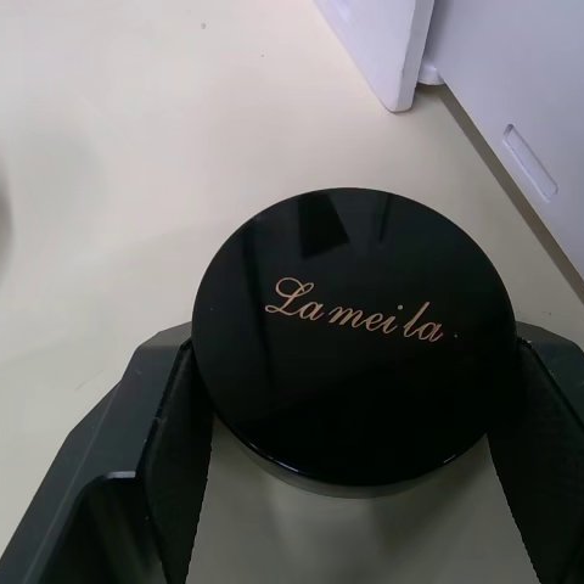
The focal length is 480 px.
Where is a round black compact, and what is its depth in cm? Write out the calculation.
Position in the image: (355, 337)
Edge pixels: (213, 402), (495, 272)
Size in the image = sqrt((495 - 213)^2 + (402 - 272)^2) = 311 px
Real size: about 5.1 cm
Distance from the camera = focal length * real size / size in the image = 480 * 5.1 / 311 = 7.9 cm
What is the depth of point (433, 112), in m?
0.128
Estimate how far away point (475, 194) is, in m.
0.115
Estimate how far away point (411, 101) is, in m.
0.127
